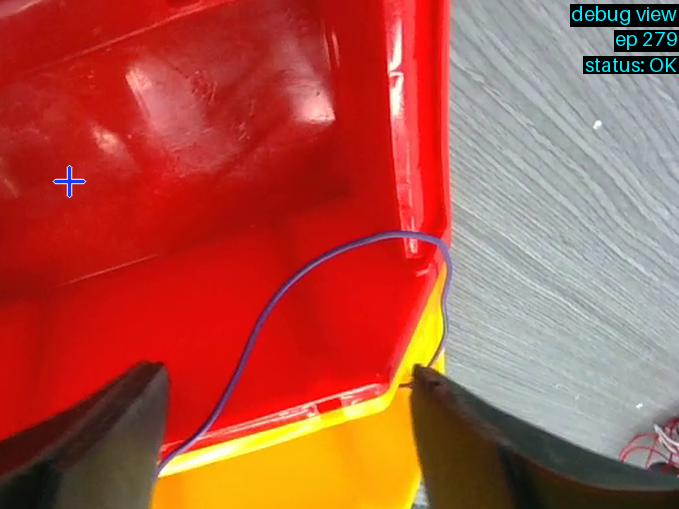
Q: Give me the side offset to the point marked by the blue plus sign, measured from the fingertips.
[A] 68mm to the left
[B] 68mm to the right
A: [A]
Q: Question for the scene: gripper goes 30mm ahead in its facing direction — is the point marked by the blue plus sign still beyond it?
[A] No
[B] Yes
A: [B]
